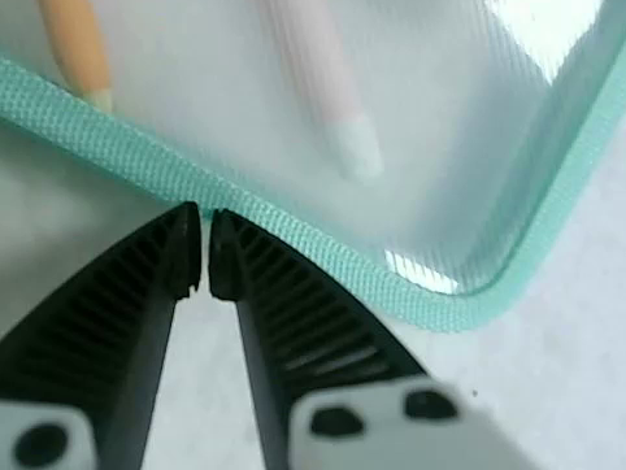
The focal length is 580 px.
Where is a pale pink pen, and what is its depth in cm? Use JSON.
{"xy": [298, 16], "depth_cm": 15.9}
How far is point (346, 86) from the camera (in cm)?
15.5
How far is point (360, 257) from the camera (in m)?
0.150
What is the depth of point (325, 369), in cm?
8.1
